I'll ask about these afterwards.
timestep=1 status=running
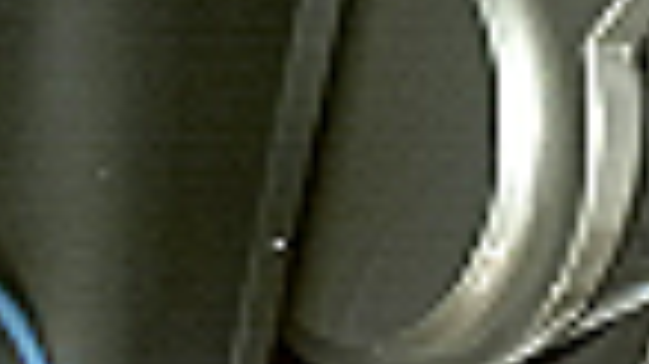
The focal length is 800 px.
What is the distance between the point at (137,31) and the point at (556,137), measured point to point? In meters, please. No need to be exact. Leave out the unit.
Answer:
0.09
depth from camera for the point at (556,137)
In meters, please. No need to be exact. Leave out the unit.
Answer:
0.14
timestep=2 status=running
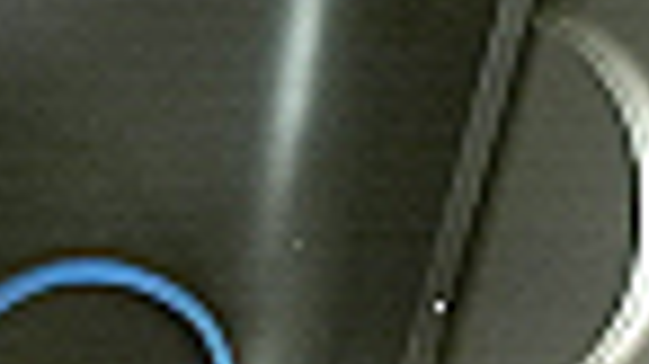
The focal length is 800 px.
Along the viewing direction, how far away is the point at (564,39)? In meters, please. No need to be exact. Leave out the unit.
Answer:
0.19
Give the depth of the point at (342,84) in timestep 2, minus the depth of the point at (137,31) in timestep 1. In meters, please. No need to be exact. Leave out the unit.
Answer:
0.04
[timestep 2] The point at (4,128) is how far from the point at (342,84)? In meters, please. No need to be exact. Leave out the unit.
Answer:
0.08
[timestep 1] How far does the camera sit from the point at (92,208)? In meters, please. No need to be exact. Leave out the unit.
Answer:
0.18
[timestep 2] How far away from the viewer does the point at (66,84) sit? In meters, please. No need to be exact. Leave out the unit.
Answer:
0.17
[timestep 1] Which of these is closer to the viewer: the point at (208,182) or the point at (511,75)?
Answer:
point at (511,75)
